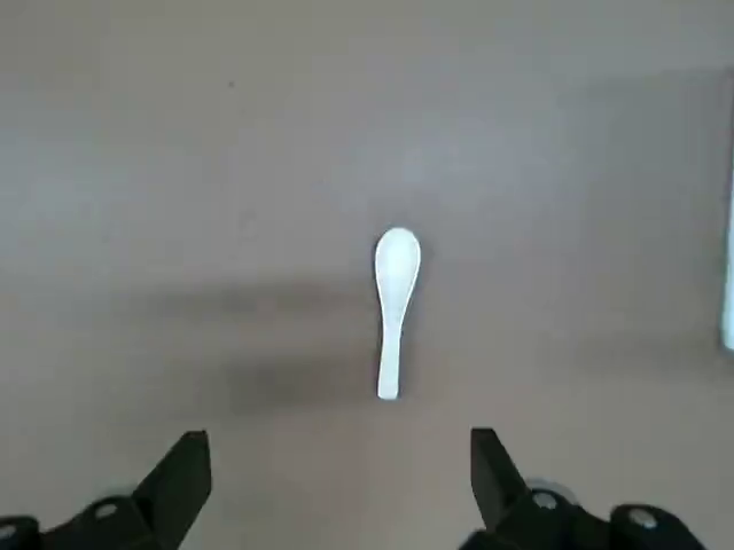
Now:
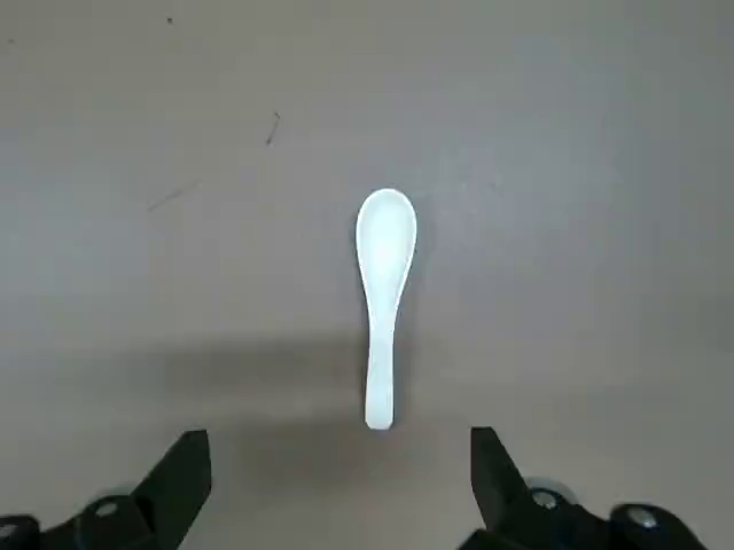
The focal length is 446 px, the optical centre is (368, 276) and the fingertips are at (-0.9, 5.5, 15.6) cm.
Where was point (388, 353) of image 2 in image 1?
[396, 350]
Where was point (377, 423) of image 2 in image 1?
[386, 393]
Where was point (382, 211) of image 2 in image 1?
[395, 245]
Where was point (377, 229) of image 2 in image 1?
[392, 259]
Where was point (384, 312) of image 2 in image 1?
[394, 320]
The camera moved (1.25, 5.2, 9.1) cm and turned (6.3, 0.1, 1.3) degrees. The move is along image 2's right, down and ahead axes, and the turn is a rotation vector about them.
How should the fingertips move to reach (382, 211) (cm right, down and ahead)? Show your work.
In image 1: (395, 245)
Lens distortion: small
Without the rotation = (395, 245) rotated by (-6.3, -0.1, -1.3) degrees = (394, 294)
Disparity in y = 294 - 211 = 83 px
Pixels from centre = 294 - 276 = 18 px
Depth = (focal length × move down - pixels from centre × move ahead) / disparity = (446 × 5.2 - 18 × 9.1) / 83 = (2319.2 - 163.8) / 83 = 2155.4 / 83 = 26.0 cm
Right of the camera = (x - centre x) × depth / focal length = (382 - 368) × 26.0 / 446 = 0.8 cm
Down from the camera = (y - centre y) × depth / focal length = (211 - 276) × 26.0 / 446 = -3.8 cm
From the fingertips = (right, down, depth) - fingertips = (0.8, -3.8, 26.0) - (-0.9, 5.5, 15.6) = (1.7, -9.3, 10.4) cm
Would closing now pinch that exact spot? no
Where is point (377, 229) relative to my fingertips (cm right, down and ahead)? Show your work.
In image 1: (392, 259)
Lens distortion: small
Without the rotation = (392, 259) rotated by (-6.3, -0.1, -1.3) degrees = (391, 308)
Disparity in y = 308 - 229 = 79 px
Pixels from centre = 308 - 276 = 32 px
Depth = (focal length × move down - pixels from centre × move ahead) / disparity = (446 × 5.2 - 32 × 9.1) / 79 = (2319.2 - 291.2) / 79 = 2028 / 79 = 25.7 cm
Right of the camera = (x - centre x) × depth / focal length = (377 - 368) × 25.7 / 446 = 0.5 cm
Down from the camera = (y - centre y) × depth / focal length = (229 - 276) × 25.7 / 446 = -2.7 cm
From the fingertips = (right, down, depth) - fingertips = (0.5, -2.7, 25.7) - (-0.9, 5.5, 15.6) = (1.4, -8.2, 10.1) cm
Would closing now pinch that exact spot? no
